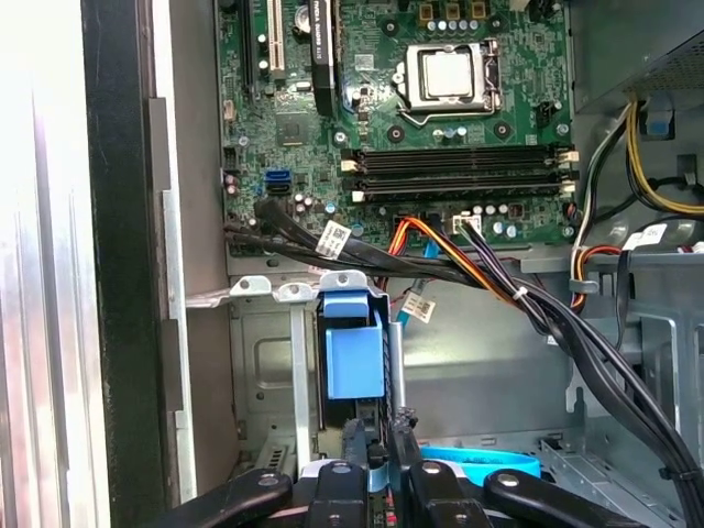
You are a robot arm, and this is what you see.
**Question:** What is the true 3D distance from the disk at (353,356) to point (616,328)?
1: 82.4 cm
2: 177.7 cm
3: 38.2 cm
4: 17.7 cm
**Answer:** 4

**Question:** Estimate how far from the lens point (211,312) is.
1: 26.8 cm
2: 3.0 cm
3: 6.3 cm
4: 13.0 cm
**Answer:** 1

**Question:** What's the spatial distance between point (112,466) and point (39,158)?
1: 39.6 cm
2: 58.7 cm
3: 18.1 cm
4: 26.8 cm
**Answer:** 4

